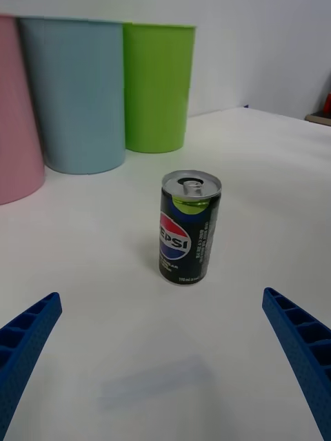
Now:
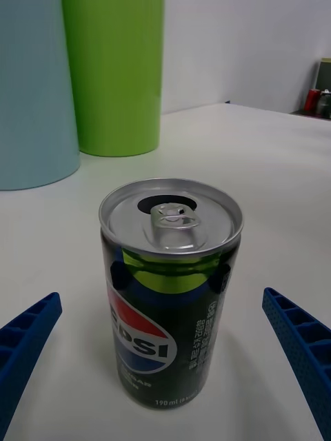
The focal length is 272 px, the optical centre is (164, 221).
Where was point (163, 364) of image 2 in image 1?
[184, 252]
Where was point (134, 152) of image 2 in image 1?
[165, 150]
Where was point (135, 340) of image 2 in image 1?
[173, 239]
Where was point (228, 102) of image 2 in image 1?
[246, 106]
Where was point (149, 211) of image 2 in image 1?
[183, 183]
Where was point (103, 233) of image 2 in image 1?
[163, 189]
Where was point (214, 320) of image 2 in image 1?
[208, 232]
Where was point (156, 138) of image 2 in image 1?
[182, 139]
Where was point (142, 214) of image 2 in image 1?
[179, 184]
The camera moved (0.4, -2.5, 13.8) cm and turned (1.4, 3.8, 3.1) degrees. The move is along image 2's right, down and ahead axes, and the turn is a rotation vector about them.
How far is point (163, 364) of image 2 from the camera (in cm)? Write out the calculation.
In image 1: (184, 252)
Lens distortion: small
With the camera's turn undone = (184, 252) rotated by (-1.4, -3.8, -3.1) degrees = (168, 258)
Shift in y = 258 - 364 = -106 px
Pixels from centre = 258 - 221 = 37 px
Depth = (focal length × move down - pixels from centre × move ahead) / shift = (272 × (-2.5) - 37 × 13.8) / (-106) = (-680 - 510.6) / (-106) = -1190.6 / (-106) = 11.2 cm
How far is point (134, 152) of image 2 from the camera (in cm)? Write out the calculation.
In image 1: (165, 150)
Lens distortion: small
With the camera's turn undone = (165, 150) rotated by (-1.4, -3.8, -3.1) degrees = (143, 157)
Shift in x = 143 - 134 = 9 px, too small to triangulate
Depth by eye ≈ 43.5 cm
